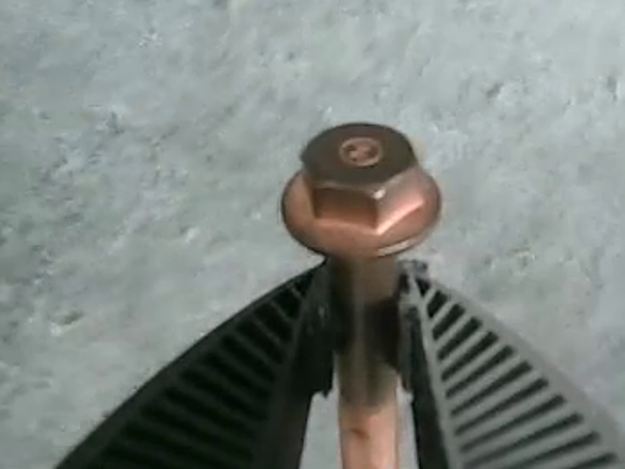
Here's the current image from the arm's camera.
**The point at (293,421) vs the point at (313,107), which is nearer the lens?**
point at (293,421)

**Is the copper bolt at pixel (363,233) less than 80 mm away from where the picture was taken? Write 1 for yes and 0 for no.**
0

**How far is the point at (455,334) from me, looking through this camera? [millimetres] No need to be exact. Leave out the unit.**
112

**What is the depth value of the point at (98,192)? [millimetres] No need to be exact. Leave out the unit.**
335

**Straight-line distance, the point at (313,107) to the point at (224,160)? [millimetres] No need to be exact. Leave out the unit.**
50

**Compute the norm of the vector from the point at (455,334) to the copper bolt at pixel (363,233). [millimetres] No need to be exact. Leave out the unit.**
19

**What's the camera's distance to the point at (224,160)? [millimetres] No need to be exact. Leave out the unit.**
351

